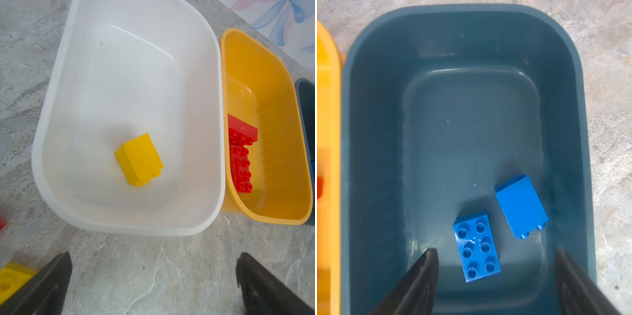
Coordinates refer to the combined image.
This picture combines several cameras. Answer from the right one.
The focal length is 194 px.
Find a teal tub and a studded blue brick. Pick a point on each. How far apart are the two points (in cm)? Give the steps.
Teal tub: at (461, 36), depth ≈ 15.5 cm
Studded blue brick: at (476, 246), depth ≈ 17.0 cm
Offset in the image plane ≈ 16.5 cm
Depth offset = 17.0 - 15.5 = 1.5 cm
Distance = sqrt(offset in the image plane^2 + depth offset^2) = sqrt(16.5^2 + 1.5^2) = 16.6 cm
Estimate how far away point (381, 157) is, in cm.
15.9
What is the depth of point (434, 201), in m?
0.19
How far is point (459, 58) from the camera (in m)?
0.18
